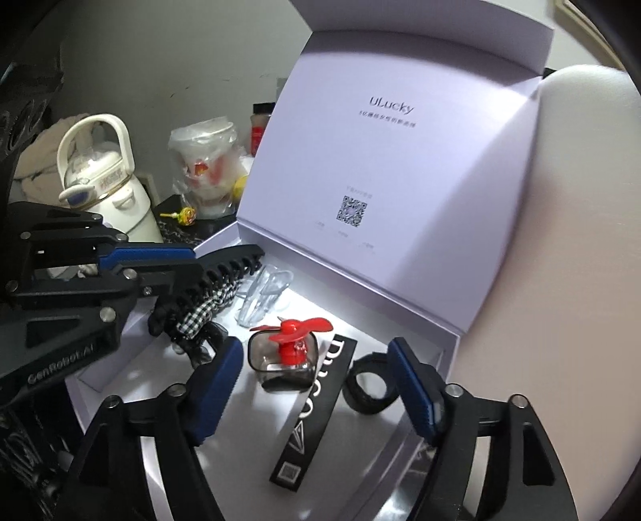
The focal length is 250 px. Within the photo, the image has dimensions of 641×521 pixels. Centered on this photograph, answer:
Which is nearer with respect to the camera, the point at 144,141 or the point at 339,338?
the point at 339,338

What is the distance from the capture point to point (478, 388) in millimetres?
126

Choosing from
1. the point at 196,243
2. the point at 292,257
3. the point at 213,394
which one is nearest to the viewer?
the point at 213,394

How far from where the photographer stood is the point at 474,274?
0.448 ft

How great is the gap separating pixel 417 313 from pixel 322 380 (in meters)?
0.080

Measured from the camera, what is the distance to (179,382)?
0.168 metres

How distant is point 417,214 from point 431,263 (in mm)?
34

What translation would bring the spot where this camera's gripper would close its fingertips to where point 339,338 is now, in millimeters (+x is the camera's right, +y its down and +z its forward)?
(16, 12, 48)

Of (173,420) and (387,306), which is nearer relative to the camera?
(173,420)

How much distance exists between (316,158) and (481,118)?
131 mm

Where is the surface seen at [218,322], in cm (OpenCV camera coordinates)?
(-8.8, 4.4, 20.9)

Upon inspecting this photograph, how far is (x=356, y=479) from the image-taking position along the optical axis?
0.409ft

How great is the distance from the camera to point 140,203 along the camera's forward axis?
19.7 cm

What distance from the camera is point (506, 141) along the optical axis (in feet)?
0.363

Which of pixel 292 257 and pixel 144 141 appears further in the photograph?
pixel 144 141

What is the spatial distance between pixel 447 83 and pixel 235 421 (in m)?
0.296

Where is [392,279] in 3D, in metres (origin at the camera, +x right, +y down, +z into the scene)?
(0.053, 0.004, 0.165)

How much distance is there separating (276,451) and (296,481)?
3.7cm

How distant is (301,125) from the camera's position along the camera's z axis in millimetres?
182

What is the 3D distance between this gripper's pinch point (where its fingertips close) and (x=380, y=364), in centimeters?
6.6

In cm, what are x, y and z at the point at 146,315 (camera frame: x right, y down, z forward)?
(-14.6, 3.6, 17.5)

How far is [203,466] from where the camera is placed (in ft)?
0.405

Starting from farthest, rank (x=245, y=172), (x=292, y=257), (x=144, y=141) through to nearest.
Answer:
(x=144, y=141), (x=245, y=172), (x=292, y=257)

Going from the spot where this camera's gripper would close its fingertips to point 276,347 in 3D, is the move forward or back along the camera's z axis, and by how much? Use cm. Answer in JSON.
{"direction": "forward", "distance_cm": 2.3}

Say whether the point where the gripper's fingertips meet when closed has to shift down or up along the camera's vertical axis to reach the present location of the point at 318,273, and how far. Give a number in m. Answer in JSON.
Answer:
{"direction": "up", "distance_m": 0.036}

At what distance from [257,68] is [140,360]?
0.492 m

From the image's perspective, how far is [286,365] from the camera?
0.146 m
